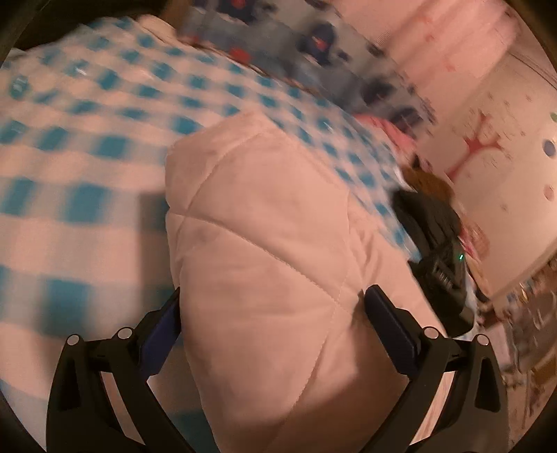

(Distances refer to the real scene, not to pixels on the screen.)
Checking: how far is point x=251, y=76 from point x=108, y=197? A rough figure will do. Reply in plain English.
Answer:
Taking depth into account, point x=251, y=76 and point x=108, y=197 are 61 centimetres apart.
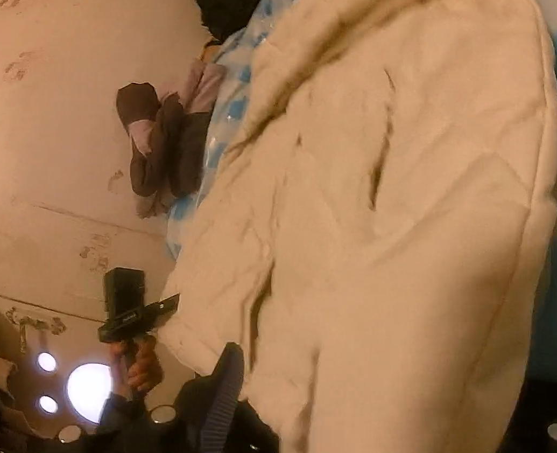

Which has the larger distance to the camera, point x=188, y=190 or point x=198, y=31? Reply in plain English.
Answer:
Of point x=188, y=190 and point x=198, y=31, the more distant from the viewpoint is point x=198, y=31.
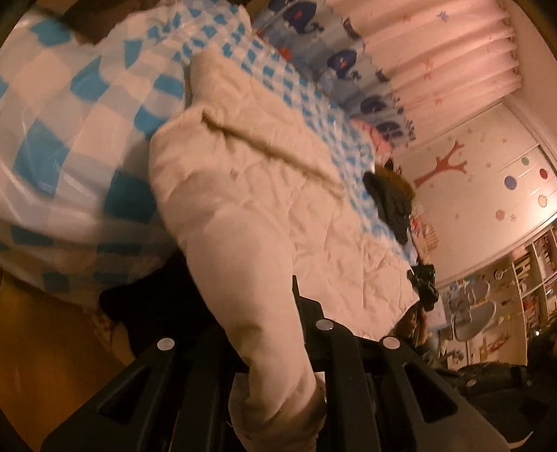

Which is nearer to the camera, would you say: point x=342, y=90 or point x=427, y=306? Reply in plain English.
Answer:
Looking at point x=342, y=90 and point x=427, y=306, the camera sits closer to point x=427, y=306.
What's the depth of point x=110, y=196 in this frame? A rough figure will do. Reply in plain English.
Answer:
Point x=110, y=196 has a depth from the camera of 16 centimetres.
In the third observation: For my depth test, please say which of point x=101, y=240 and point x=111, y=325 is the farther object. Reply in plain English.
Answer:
Of the pair point x=101, y=240 and point x=111, y=325, the one farther out is point x=111, y=325.
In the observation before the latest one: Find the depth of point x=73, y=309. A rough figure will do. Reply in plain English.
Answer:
Point x=73, y=309 sits 87 centimetres from the camera.
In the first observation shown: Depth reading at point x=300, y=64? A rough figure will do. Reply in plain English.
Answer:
From where the picture was taken, point x=300, y=64 is about 73 centimetres away.
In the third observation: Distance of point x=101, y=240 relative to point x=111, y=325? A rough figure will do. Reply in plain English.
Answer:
Taking depth into account, point x=111, y=325 and point x=101, y=240 are 32 centimetres apart.
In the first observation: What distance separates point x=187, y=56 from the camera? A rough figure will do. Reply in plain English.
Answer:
Point x=187, y=56 has a depth from the camera of 44 centimetres.
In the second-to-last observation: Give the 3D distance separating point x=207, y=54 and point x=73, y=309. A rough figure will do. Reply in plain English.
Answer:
The vector from point x=207, y=54 to point x=73, y=309 has a length of 89 centimetres.
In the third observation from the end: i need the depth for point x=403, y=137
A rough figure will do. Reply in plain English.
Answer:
Relative to the camera, point x=403, y=137 sits at a depth of 118 centimetres.
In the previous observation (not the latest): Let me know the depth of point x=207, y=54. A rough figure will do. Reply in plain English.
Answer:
The camera sees point x=207, y=54 at a depth of 94 centimetres.
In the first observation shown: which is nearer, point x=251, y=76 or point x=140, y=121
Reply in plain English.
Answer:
Of point x=140, y=121 and point x=251, y=76, the one nearer the lens is point x=140, y=121.
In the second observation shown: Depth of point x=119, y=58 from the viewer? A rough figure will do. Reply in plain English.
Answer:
Point x=119, y=58 lies at roughly 89 centimetres from the camera.
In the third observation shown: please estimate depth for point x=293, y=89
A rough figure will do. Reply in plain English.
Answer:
Relative to the camera, point x=293, y=89 sits at a depth of 85 centimetres.
